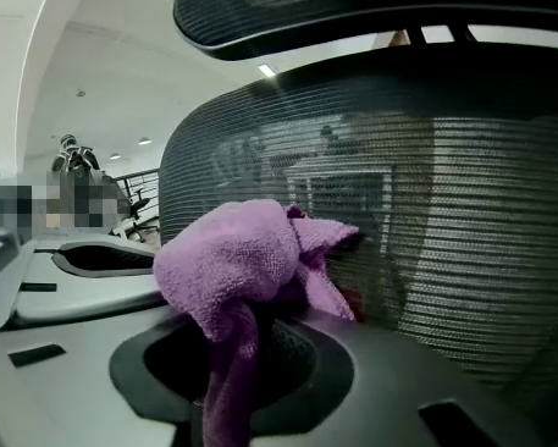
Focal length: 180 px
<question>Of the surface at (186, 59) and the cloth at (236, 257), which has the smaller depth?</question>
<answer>the cloth at (236, 257)</answer>
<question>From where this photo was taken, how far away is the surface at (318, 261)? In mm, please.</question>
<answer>about 104 mm</answer>
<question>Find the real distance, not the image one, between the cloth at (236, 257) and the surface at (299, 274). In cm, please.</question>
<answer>about 3.8 cm</answer>
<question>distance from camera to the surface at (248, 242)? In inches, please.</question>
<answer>about 3.2 in</answer>
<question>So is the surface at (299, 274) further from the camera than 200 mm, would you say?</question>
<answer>no</answer>
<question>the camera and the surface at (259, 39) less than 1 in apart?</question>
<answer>no</answer>
